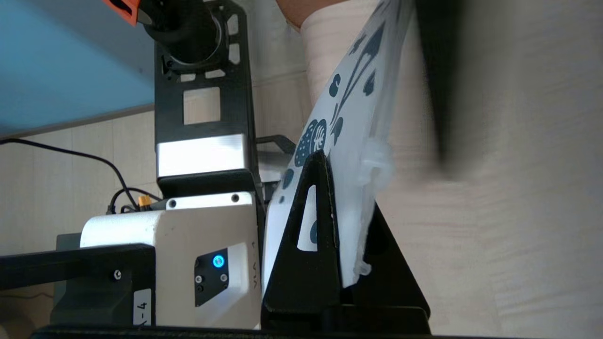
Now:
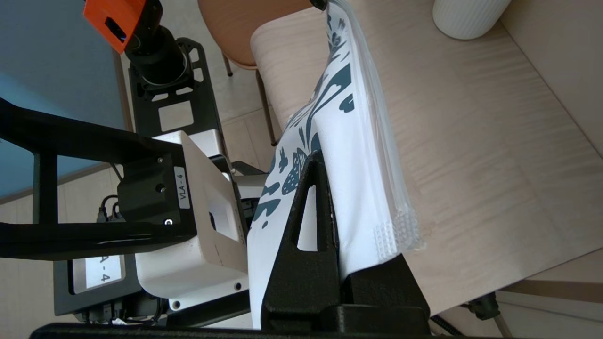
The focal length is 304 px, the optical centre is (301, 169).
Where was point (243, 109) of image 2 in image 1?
[297, 66]
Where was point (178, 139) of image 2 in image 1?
[151, 235]
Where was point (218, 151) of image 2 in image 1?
[243, 163]
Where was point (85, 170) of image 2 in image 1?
[132, 109]
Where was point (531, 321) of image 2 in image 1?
out of view
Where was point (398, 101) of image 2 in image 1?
[500, 174]
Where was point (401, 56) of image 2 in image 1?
[525, 97]
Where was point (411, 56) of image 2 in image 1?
[541, 100]
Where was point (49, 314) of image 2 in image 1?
hidden
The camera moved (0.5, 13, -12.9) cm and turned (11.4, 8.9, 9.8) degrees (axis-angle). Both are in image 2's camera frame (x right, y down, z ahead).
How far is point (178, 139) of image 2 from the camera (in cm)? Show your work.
In image 1: (151, 235)
Lens distortion: small
Corrected for the turn = (151, 235) rotated by (-11.4, -8.9, -9.8) degrees = (94, 347)
Parallax in y = 347 − 139 = 208 px
Pixels from centre = 347 − 169 = 178 px
Depth = (focal length × move down − pixels from centre × move ahead) ÷ parallax = (304 × 13 − 178 × (-12.9)) ÷ 208 = (3952 − (-2296.2)) ÷ 208 = 6248.2 ÷ 208 = 30.0 cm
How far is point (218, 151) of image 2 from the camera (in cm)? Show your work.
In image 1: (243, 163)
Lens distortion: small
Corrected for the turn = (243, 163) rotated by (-11.4, -8.9, -9.8) degrees = (196, 240)
Parallax in y = 240 − 151 = 89 px
Pixels from centre = 240 − 169 = 71 px
Depth = (focal length × move down − pixels from centre × move ahead) ÷ parallax = (304 × 13 − 71 × (-12.9)) ÷ 89 = (3952 − (-915.9)) ÷ 89 = 4867.9 ÷ 89 = 54.7 cm
